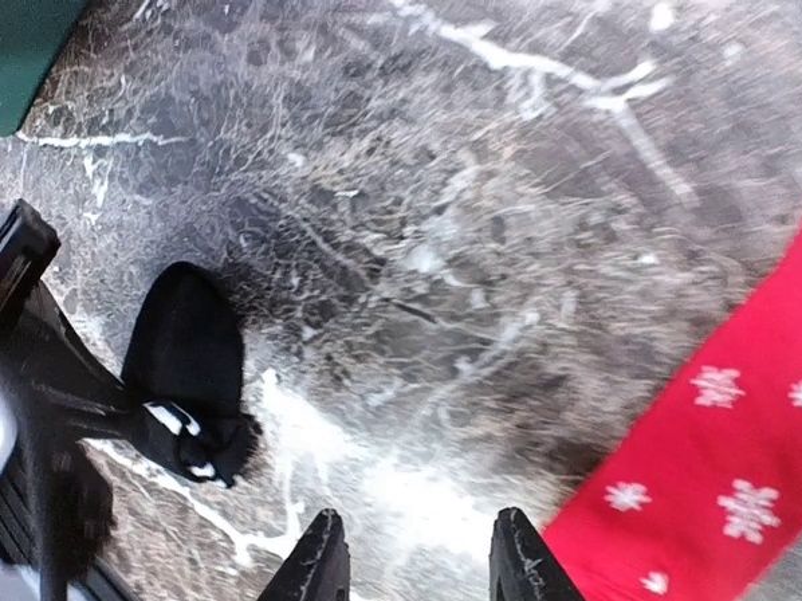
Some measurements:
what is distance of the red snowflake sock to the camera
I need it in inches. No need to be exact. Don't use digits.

Five inches.

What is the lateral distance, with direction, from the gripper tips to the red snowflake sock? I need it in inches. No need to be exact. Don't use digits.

Right four inches.

